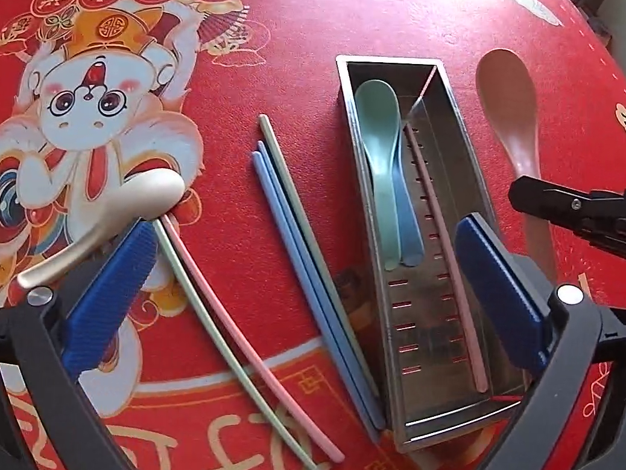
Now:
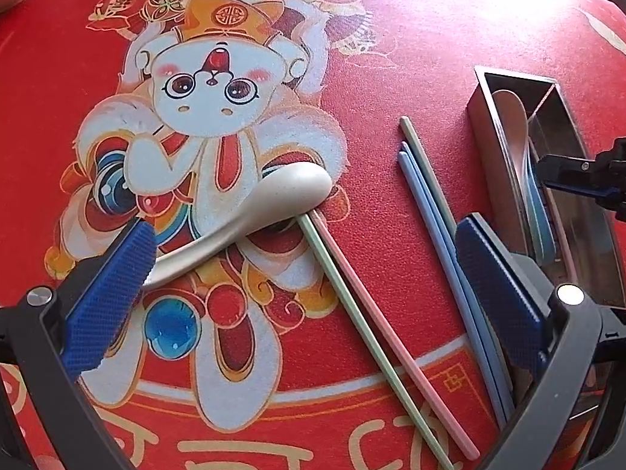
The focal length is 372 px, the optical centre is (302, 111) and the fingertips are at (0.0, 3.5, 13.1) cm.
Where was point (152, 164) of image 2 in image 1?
[37, 179]
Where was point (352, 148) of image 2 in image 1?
[208, 151]
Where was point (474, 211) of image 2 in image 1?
[334, 207]
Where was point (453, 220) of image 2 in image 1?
[308, 219]
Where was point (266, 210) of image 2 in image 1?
[119, 217]
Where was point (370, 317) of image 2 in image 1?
[217, 317]
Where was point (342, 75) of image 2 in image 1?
[207, 77]
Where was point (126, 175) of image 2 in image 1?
[17, 191]
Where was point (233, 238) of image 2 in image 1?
[96, 244]
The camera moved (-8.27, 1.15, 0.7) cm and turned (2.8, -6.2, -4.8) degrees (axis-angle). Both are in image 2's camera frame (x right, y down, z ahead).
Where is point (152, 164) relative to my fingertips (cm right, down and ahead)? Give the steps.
In image 1: (37, 179)
Lens distortion: too large to triangulate
Depth ≈ 25.3 cm
Right of the camera ≈ -10.9 cm
Down from the camera ≈ 3.8 cm
From the fingertips = (right, down, depth) - fingertips = (-10.9, 3.8, 25.3) - (0.0, 3.5, 13.1) = (-10.9, 0.3, 12.2) cm
Would the fingertips close on that exact spot? no
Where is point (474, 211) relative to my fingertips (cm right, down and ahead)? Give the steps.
In image 1: (334, 207)
Lens distortion: too large to triangulate
Depth ≈ 24.7 cm
Right of the camera ≈ 12.7 cm
Down from the camera ≈ 7.3 cm
From the fingertips = (right, down, depth) - fingertips = (12.7, 7.3, 24.7) - (0.0, 3.5, 13.1) = (12.7, 3.8, 11.6) cm
Would the fingertips close on that exact spot? no
